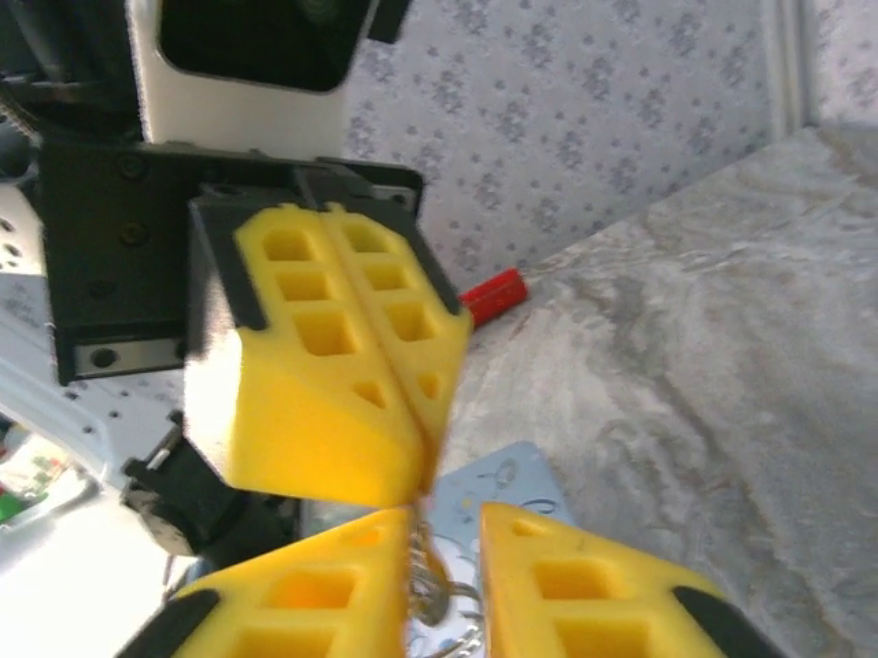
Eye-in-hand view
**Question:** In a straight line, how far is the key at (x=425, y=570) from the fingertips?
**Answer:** 10 millimetres

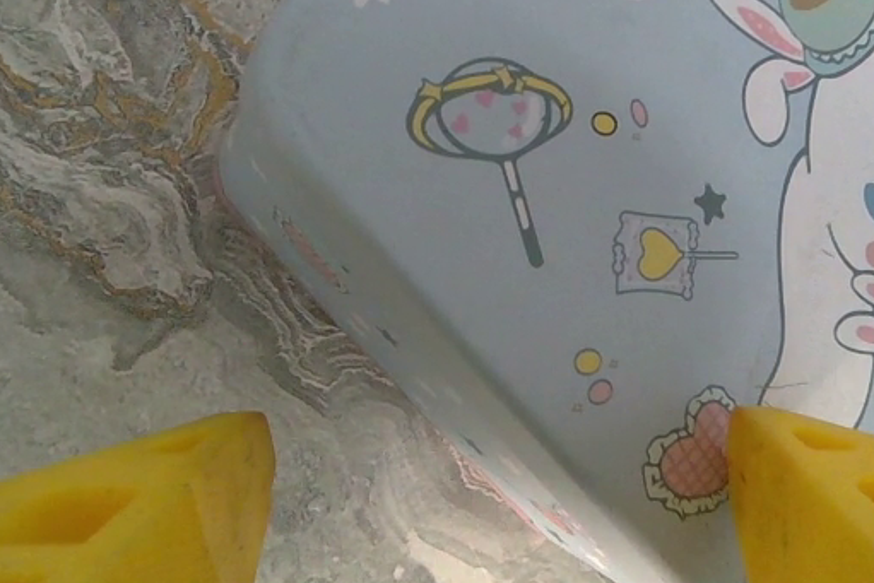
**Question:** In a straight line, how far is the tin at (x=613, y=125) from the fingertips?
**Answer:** 47 millimetres

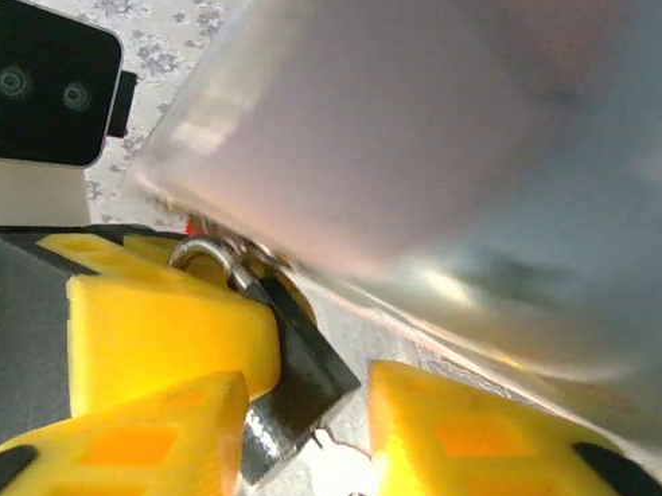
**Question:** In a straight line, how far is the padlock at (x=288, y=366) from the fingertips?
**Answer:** 6 millimetres

